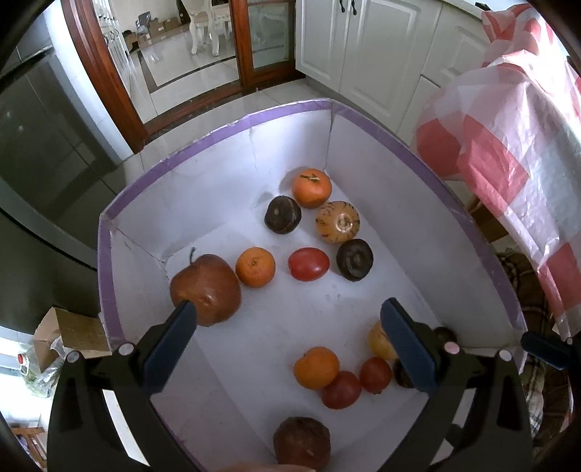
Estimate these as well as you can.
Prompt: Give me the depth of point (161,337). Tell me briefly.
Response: Approximately 2.8 in.

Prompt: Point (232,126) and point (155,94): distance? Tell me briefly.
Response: It's about 68.6 in.

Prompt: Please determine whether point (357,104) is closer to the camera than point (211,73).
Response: yes

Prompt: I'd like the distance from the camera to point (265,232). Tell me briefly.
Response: Close to 9.8 in.

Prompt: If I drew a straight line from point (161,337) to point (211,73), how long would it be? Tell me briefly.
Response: Estimated: 71.9 in.

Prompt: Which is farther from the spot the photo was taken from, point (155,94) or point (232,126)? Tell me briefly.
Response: Point (155,94) lies farther out.

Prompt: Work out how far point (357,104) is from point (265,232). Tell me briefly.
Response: About 38.3 in apart.

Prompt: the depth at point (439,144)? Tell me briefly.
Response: Somewhere near 5.7 in.

